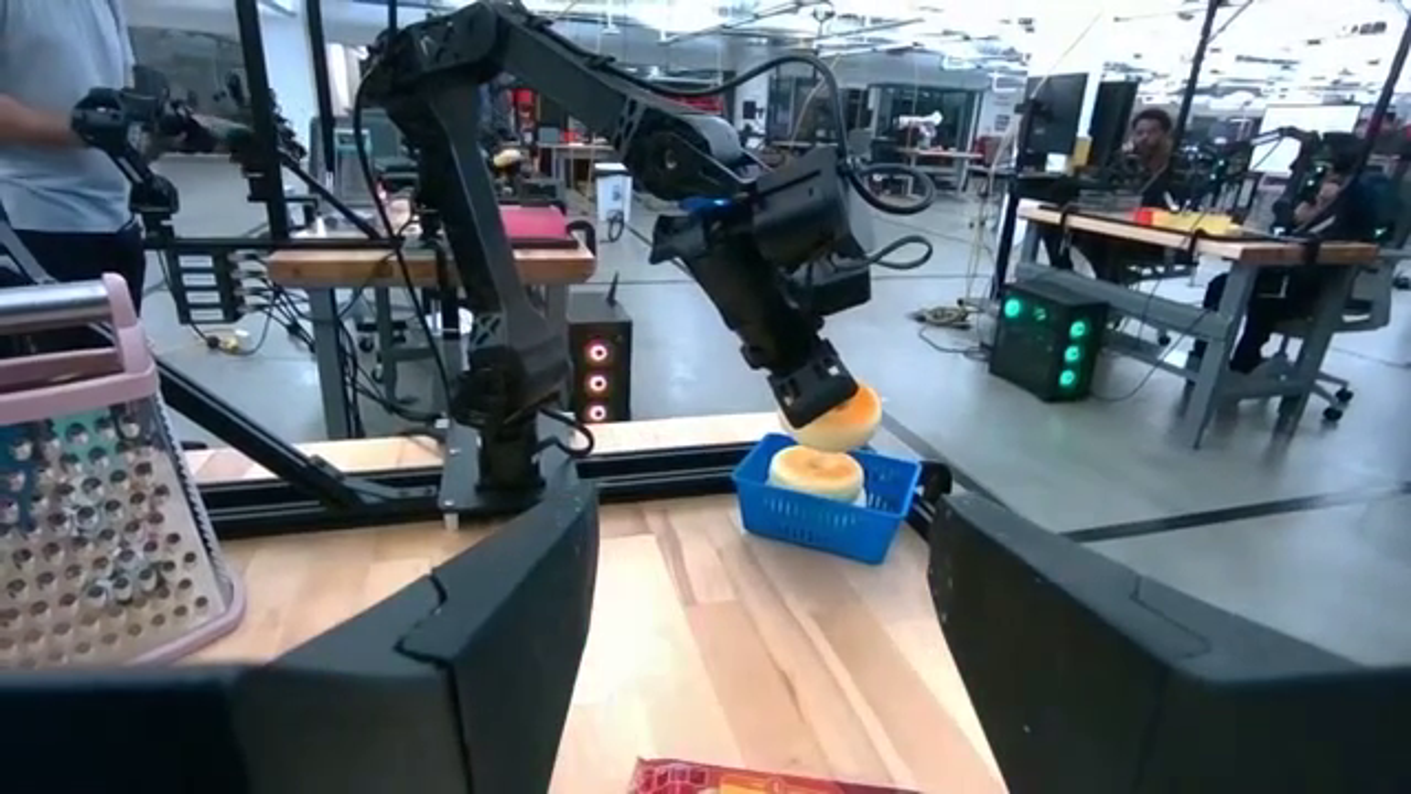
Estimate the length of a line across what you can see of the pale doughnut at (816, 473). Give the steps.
Physical size ≈ 8.1 cm
Edge pixels: (773, 462), (863, 482)
Apparent size = √((863 - 773)² + (482 - 462)²) = 92 px
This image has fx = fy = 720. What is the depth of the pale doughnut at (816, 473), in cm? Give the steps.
Distance = focal length · physical size / apparent size = 720 · 8.1 / 92 = 63.4 cm
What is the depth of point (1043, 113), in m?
3.424
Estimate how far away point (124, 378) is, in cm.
43.4
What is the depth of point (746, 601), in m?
0.565
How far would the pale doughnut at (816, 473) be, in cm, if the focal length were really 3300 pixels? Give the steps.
Distance = focal length · physical size / apparent size = 3300 · 8.1 / 92 = 290.5 cm
